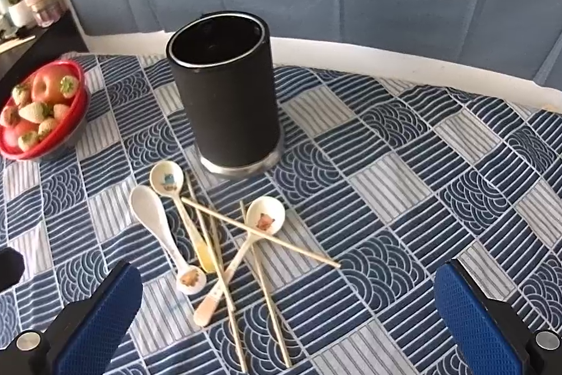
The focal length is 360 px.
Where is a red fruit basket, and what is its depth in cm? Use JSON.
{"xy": [66, 131], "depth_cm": 43.2}
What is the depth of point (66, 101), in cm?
44.6
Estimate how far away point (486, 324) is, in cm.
7.3
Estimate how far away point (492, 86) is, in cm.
50.6
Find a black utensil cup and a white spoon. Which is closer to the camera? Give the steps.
Black utensil cup: at (217, 115), depth ≈ 36.0 cm
White spoon: at (145, 203), depth ≈ 39.9 cm
Comparison: 36.0 < 39.9
Answer: black utensil cup
